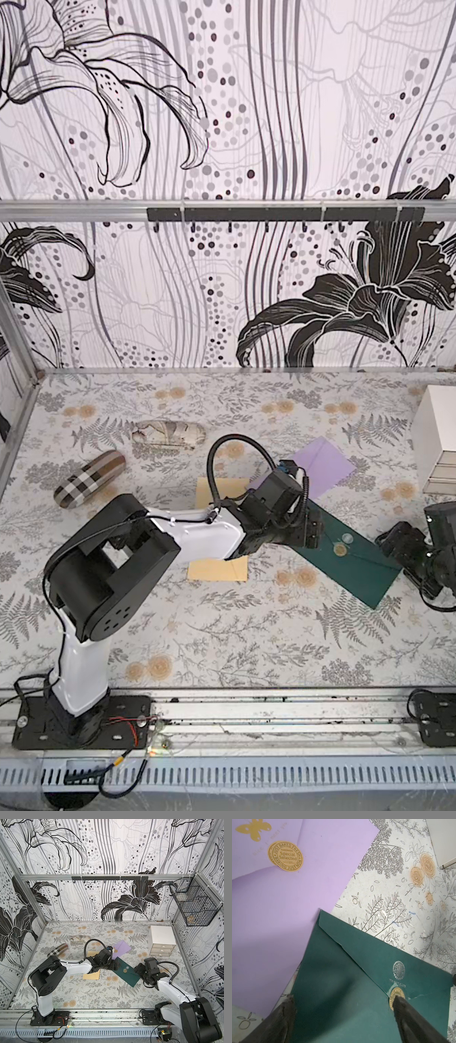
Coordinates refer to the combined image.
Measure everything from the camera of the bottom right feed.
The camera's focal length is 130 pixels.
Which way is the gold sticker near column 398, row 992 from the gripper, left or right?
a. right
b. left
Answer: a.
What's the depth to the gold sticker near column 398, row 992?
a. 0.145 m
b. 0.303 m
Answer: a.
